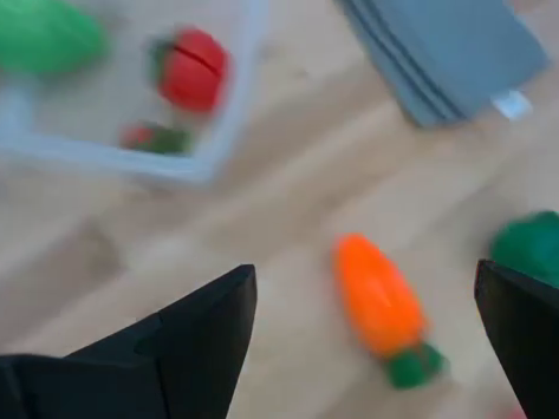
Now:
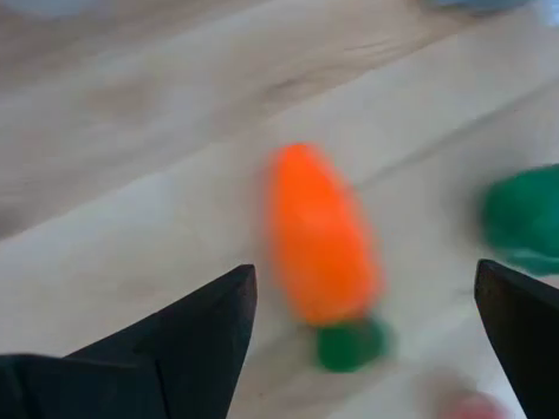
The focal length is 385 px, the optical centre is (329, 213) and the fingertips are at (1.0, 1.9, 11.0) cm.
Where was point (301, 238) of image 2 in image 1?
[364, 294]
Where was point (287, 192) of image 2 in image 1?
[349, 266]
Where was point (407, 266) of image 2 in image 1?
[442, 306]
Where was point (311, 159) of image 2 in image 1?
[359, 243]
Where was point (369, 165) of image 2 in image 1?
[399, 239]
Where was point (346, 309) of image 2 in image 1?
[403, 343]
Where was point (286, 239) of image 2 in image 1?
[352, 300]
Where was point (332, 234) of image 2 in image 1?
[383, 291]
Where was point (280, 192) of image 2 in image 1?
[344, 267]
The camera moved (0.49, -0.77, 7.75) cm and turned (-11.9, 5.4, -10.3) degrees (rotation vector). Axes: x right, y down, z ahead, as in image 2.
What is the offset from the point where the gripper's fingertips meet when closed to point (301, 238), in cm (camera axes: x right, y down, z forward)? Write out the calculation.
Same point in image 1: (364, 294)
Lens distortion: small
Without the rotation = (364, 294) rotated by (11.9, -5.4, 10.3) degrees = (320, 215)
Disparity in y = 215 - 238 = -23 px
Pixels from centre = 215 - 213 = 2 px
Depth = (focal length * move down - pixels from centre * move ahead) / disparity = (385 * (-0.77) - 2 * 7.75) / (-23) = (-296.45 - 15.5) / (-23) = -311.95 / (-23) = 13.6 cm
Right of the camera = (x - centre x) * depth / focal length = (301 - 329) * 13.6 / 385 = -1.0 cm
Down from the camera = (y - centre y) * depth / focal length = (238 - 213) * 13.6 / 385 = 0.9 cm
Offset = (right, down, depth) - fingertips = (-1.0, 0.9, 13.6) - (1.0, 1.9, 11.0) = (-2.0, -1.0, 2.6) cm
Between the fingers? no
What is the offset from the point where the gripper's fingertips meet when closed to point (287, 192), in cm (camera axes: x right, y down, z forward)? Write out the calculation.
Same point in image 1: (349, 266)
Lens distortion: small
Without the rotation = (349, 266) rotated by (11.9, -5.4, 10.3) degrees = (310, 185)
Disparity in x = 310 - 287 = 23 px
Pixels from centre = 310 - 329 = -19 px
Depth = (focal length * move right - pixels from centre * move ahead) / disparity = (385 * 0.49 - (-19) * 7.75) / 23 = (188.65 - (-147.25)) / 23 = 335.9 / 23 = 14.6 cm
Right of the camera = (x - centre x) * depth / focal length = (287 - 329) * 14.6 / 385 = -1.6 cm
Down from the camera = (y - centre y) * depth / focal length = (192 - 213) * 14.6 / 385 = -0.8 cm
Offset = (right, down, depth) - fingertips = (-1.6, -0.8, 14.6) - (1.0, 1.9, 11.0) = (-2.6, -2.7, 3.6) cm
Between the fingers? no
